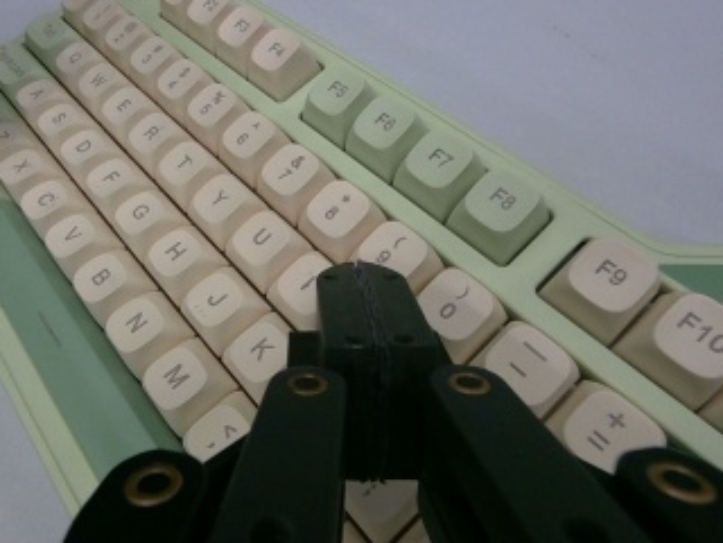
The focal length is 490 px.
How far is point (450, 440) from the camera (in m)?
0.063
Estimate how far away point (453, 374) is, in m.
0.072
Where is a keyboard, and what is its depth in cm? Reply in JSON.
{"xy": [181, 159], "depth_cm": 14.7}
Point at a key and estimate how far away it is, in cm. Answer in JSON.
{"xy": [687, 345], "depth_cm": 9.4}
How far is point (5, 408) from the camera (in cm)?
15.0
